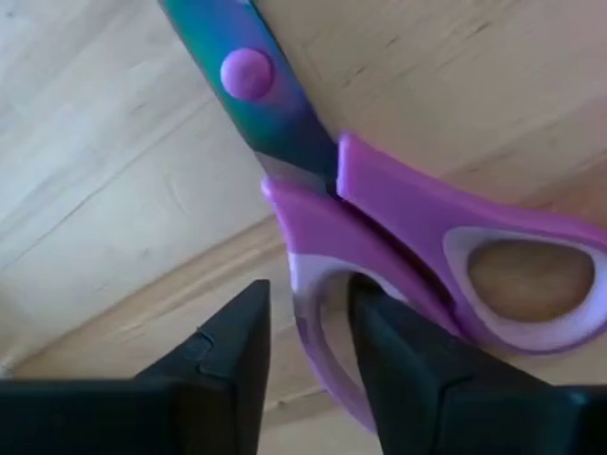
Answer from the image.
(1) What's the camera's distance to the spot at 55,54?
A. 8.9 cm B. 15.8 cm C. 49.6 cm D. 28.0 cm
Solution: A
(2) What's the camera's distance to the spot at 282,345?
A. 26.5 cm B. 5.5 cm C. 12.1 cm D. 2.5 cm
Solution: C
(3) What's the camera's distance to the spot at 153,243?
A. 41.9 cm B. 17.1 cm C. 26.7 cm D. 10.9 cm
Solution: D
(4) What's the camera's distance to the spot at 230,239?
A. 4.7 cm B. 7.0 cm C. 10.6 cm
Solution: C
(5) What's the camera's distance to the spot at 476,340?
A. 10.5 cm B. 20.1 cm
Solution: A
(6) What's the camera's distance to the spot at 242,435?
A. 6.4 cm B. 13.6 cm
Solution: A
